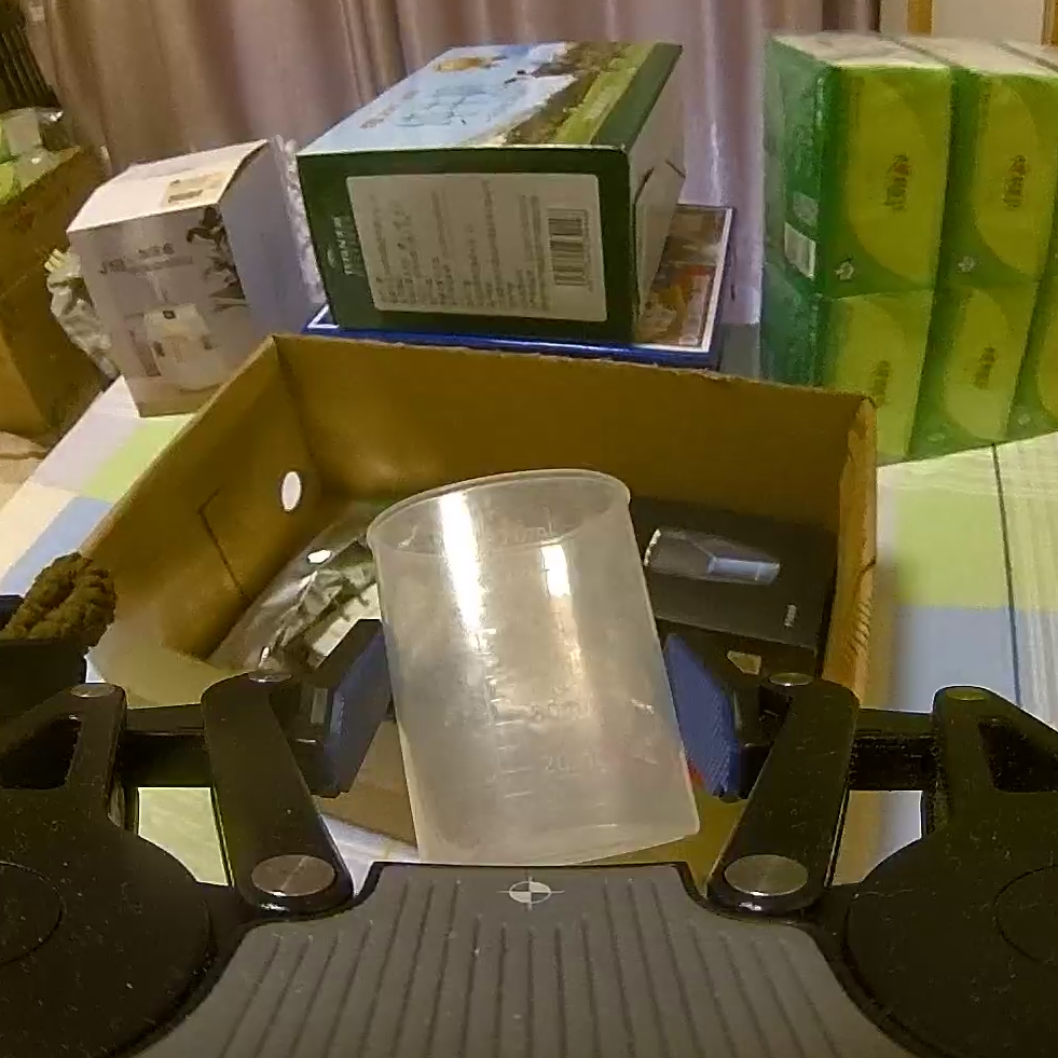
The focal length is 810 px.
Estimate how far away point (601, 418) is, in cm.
42.0
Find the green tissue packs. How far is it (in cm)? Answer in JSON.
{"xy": [950, 242], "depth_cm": 41.0}
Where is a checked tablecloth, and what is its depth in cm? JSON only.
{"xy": [994, 566], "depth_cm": 42.8}
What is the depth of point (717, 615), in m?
0.38
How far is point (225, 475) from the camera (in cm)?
42.8
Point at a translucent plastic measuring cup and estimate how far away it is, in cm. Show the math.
Position in the image: (519, 662)
Endpoints: (393, 697), (660, 646)
Span in pixels = √((660 − 393)² + (697 − 646)²) = 272 px
Physical span ≈ 4.6 cm
Depth = focal length × physical span ÷ span in pixels = 810 × 4.6 ÷ 272 = 13.7 cm
